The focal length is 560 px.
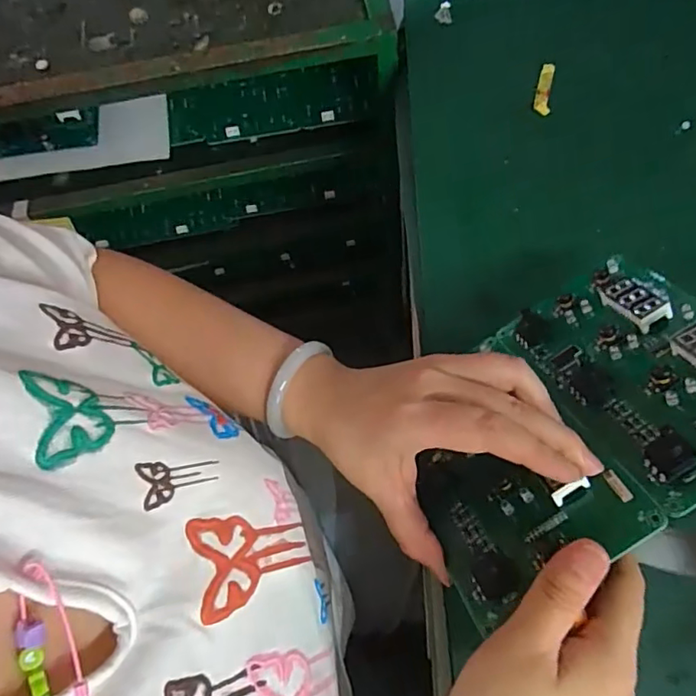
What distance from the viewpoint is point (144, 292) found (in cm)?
36.6

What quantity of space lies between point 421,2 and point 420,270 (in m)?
0.262

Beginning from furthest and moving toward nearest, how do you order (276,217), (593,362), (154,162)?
(276,217) → (154,162) → (593,362)

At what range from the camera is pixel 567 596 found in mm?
239

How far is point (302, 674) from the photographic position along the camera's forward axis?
0.252 m

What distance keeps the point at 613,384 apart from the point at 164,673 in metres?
0.252

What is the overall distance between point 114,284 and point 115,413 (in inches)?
6.06

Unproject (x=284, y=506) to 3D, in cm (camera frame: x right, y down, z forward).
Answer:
(-3.0, 7.8, 28.5)

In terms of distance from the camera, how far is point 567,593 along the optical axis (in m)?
0.239

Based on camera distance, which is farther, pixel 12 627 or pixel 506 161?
pixel 506 161

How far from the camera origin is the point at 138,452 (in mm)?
236

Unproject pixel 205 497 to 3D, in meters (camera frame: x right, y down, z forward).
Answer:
(-0.061, 0.064, 0.250)

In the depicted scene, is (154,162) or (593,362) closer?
(593,362)

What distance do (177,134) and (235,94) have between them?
0.262 ft

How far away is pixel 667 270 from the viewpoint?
38.6 centimetres

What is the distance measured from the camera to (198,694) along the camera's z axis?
220 millimetres

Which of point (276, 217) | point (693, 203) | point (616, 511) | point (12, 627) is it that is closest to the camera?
point (12, 627)

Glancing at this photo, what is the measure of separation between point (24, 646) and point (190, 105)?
56.2cm

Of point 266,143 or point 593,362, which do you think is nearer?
point 593,362

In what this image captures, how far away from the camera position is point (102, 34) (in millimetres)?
505

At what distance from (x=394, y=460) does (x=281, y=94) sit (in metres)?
0.487

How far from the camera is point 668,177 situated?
0.421 m

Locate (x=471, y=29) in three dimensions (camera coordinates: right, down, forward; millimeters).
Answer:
(112, -288, 495)
